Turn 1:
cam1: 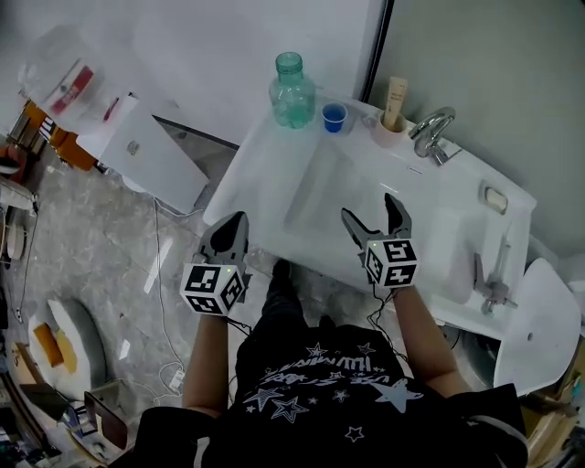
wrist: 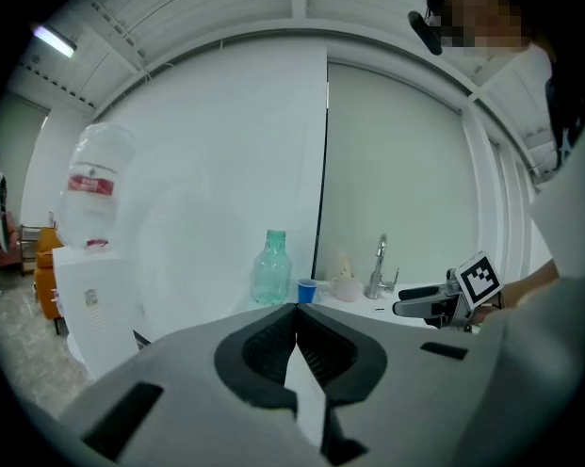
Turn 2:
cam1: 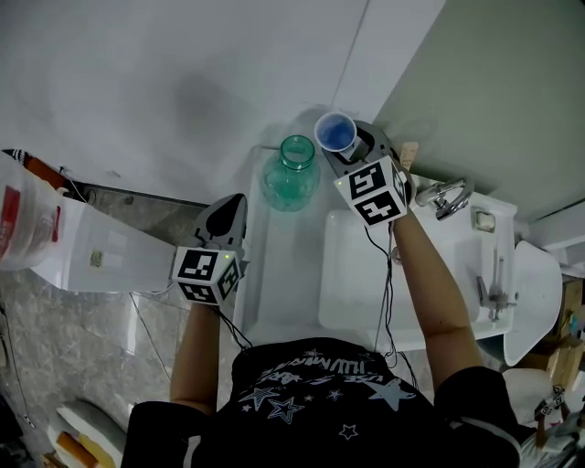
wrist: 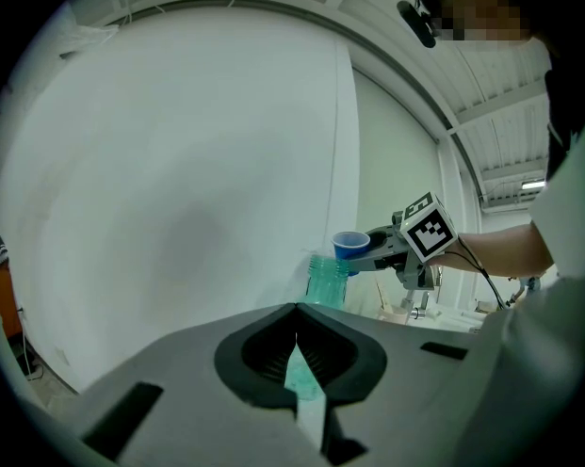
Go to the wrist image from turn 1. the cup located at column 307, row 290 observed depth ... 455 mm
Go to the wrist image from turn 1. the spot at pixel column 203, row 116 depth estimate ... 628 mm
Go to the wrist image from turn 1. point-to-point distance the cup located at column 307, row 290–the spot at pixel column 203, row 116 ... 1079 mm
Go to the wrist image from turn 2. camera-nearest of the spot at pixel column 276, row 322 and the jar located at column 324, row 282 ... The spot at pixel column 276, row 322
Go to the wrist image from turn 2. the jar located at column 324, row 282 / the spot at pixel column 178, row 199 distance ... 319 mm
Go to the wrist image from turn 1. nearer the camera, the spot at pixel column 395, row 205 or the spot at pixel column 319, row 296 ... The spot at pixel column 319, row 296
